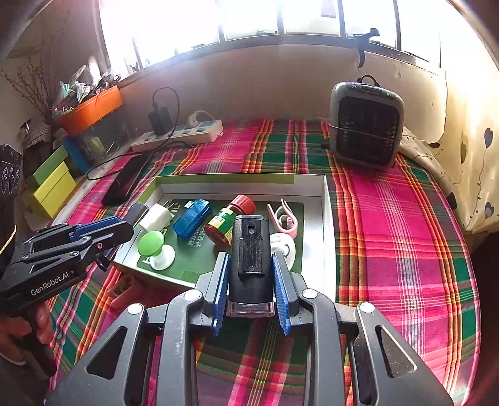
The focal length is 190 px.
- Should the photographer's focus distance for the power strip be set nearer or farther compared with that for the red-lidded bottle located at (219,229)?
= farther
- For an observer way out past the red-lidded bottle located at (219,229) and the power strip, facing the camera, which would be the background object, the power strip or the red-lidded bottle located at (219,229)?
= the red-lidded bottle
